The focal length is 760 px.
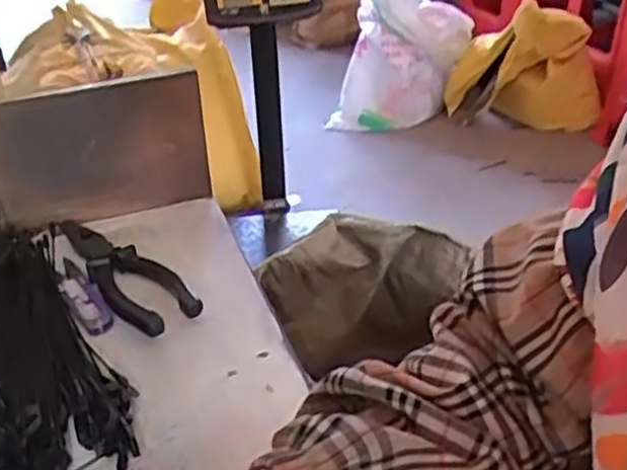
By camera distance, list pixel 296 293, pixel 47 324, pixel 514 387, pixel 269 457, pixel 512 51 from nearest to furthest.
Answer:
pixel 269 457 < pixel 514 387 < pixel 47 324 < pixel 296 293 < pixel 512 51

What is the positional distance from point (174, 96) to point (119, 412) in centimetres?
28.7

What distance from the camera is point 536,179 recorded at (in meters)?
2.429

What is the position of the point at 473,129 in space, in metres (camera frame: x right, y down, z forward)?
(0.530, -0.351, 2.562)

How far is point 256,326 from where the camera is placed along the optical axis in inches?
19.79

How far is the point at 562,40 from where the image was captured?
2.489m

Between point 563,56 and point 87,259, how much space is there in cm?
227.2

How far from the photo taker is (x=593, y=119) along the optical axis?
8.597 feet

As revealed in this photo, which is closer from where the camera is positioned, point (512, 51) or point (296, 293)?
point (296, 293)

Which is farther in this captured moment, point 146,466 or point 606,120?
point 606,120

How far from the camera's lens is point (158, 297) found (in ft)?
1.689

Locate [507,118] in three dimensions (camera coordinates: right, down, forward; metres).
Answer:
(0.647, -0.390, 2.583)

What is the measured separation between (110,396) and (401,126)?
7.305 feet

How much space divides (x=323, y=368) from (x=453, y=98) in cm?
182.4

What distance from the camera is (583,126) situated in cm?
257.2

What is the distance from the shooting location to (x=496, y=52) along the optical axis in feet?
8.182

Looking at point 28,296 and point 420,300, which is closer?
point 28,296

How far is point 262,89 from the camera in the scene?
1.906m

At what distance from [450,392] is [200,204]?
346mm

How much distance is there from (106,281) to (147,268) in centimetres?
3.3

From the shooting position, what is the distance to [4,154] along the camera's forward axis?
1.899 feet

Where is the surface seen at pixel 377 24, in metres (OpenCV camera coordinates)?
(0.209, -0.691, 2.521)

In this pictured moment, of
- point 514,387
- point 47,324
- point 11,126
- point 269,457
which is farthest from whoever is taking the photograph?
point 11,126
